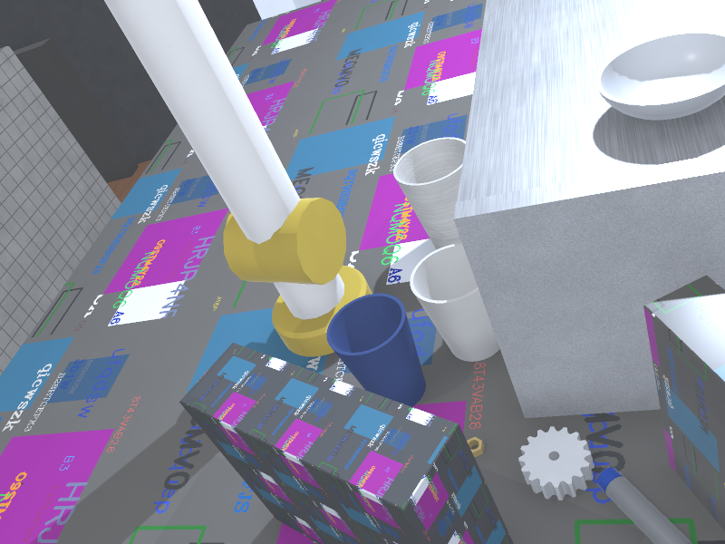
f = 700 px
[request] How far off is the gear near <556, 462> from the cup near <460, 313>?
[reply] 13.8 cm
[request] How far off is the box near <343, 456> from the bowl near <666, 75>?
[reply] 32.1 cm
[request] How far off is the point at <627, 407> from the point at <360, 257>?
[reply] 36.0 cm
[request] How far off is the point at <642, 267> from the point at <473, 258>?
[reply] 10.4 cm
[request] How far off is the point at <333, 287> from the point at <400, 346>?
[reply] 14.4 cm
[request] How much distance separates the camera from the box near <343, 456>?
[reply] 39.4 cm
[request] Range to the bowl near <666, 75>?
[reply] 46.2 cm
